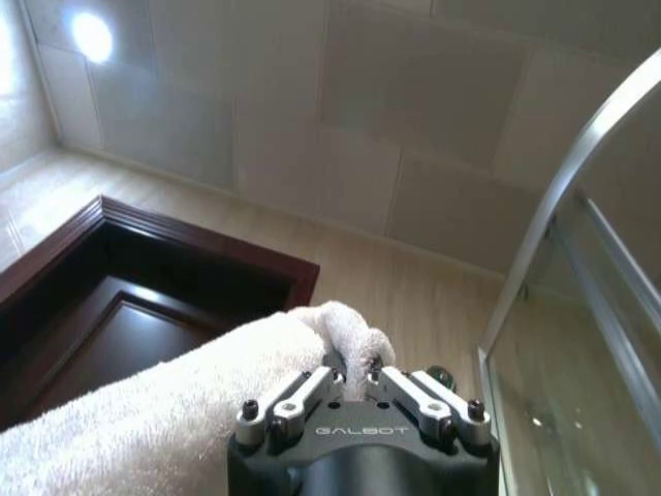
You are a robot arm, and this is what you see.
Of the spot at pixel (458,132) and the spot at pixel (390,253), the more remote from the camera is the spot at pixel (390,253).
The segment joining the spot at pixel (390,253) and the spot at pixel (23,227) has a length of 48.8 inches.
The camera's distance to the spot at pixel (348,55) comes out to 40.7 inches.
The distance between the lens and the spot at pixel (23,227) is 42.9 inches.
